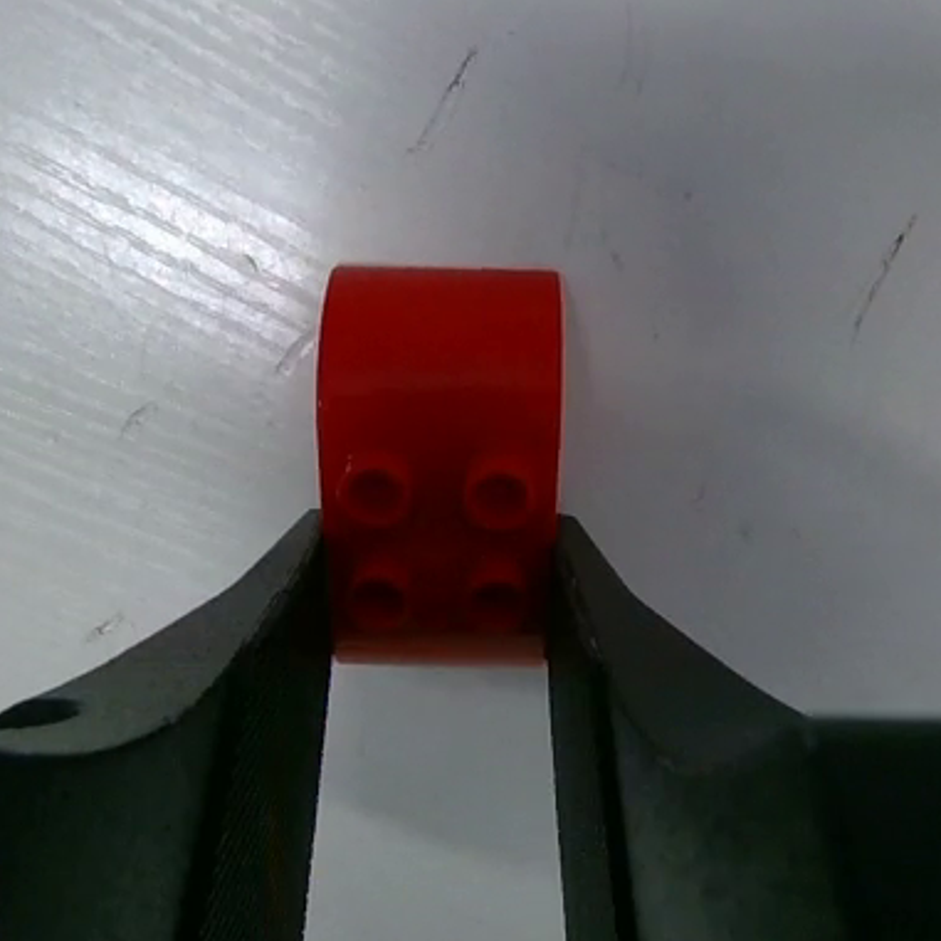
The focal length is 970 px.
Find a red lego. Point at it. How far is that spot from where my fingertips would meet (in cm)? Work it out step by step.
Where the fingertips would meet: pixel (445, 531), depth ≈ 14.9 cm
Red lego: pixel (440, 361), depth ≈ 12.1 cm
Forward = object depth - fingertip depth = 12.1 - 14.9 = -2.8 cm
Right of the fingertips ≈ 0.1 cm
Down from the fingertips ≈ -2.4 cm
Total distance = √(forward² + right² + down²) = √((-2.8)² + 0.1² + (-2.4)²) = 3.7 cm
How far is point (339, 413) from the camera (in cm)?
12.3
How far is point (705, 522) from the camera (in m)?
0.150
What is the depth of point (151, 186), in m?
0.131
